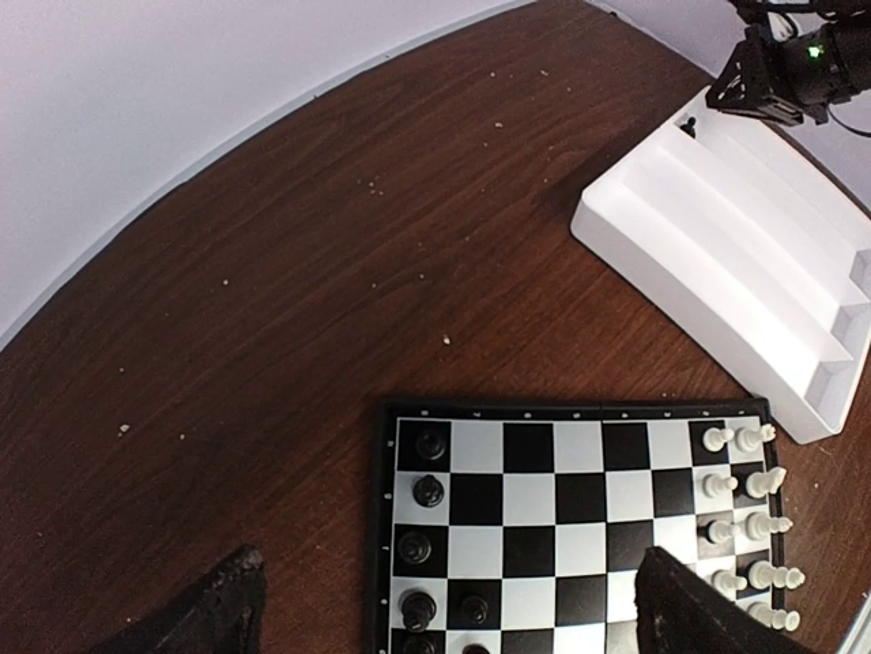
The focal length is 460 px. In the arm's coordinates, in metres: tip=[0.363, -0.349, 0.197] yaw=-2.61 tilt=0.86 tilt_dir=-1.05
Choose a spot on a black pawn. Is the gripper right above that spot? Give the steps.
Black pawn: at (418, 606)
Where the gripper would land: (446, 556)
Gap right in the picture ≈ -0.015 m
Gap up in the picture ≈ -0.029 m
Picture right, in the arm's axes = (cos(yaw), sin(yaw)) = (cos(-2.61), sin(-2.61)) = (-0.862, -0.507)
Picture up, in the arm's axes = (-sin(yaw), cos(yaw)) = (0.507, -0.862)
Move = gap right × picture right + gap up × picture up = -0.015 × (-0.862, -0.507) + (-0.029) × (0.507, -0.862) = (-0.002, 0.033) m
Goal = tip + move = (0.363, -0.349) + (-0.002, 0.033) = (0.361, -0.316) m
Distance to move = √((-0.002)² + 0.033²) = 0.033 m
Lined up (within 0.02 m)? 0.033 ≥ 0.02, so no
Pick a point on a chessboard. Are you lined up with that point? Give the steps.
Chessboard: at (515, 521)
Where the gripper would land: (446, 556)
Gap right in the picture ≈ 0.040 m
Gap up in the picture ≈ 0.021 m
Picture right, in the arm's axes = (cos(yaw), sin(yaw)) = (cos(-2.61), sin(-2.61)) = (-0.862, -0.507)
Picture up, in the arm's axes = (-sin(yaw), cos(yaw)) = (0.507, -0.862)
Move = gap right × picture right + gap up × picture up = 0.040 × (-0.862, -0.507) + 0.021 × (0.507, -0.862) = (-0.024, -0.038) m
Goal = tip + move = (0.363, -0.349) + (-0.024, -0.038) = (0.339, -0.387) m
Distance to move = √((-0.024)² + (-0.038)²) = 0.045 m
Lined up (within 0.02 m)? 0.045 ≥ 0.02, so no
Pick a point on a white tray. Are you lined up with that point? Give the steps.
White tray: at (727, 228)
Where the gripper would land: (446, 556)
Gap right in the picture ≈ 0.254 m
Gap up in the picture ≈ 0.255 m
Picture right, in the arm's axes = (cos(yaw), sin(yaw)) = (cos(-2.61), sin(-2.61)) = (-0.862, -0.507)
Picture up, in the arm's axes = (-sin(yaw), cos(yaw)) = (0.507, -0.862)
Move = gap right × picture right + gap up × picture up = 0.254 × (-0.862, -0.507) + 0.255 × (0.507, -0.862) = (-0.090, -0.349) m
Goal = tip + move = (0.363, -0.349) + (-0.090, -0.349) = (0.273, -0.698) m
Distance to move = √((-0.090)² + (-0.349)²) = 0.360 m
Lined up (within 0.02 m)? 0.360 ≥ 0.02, so no
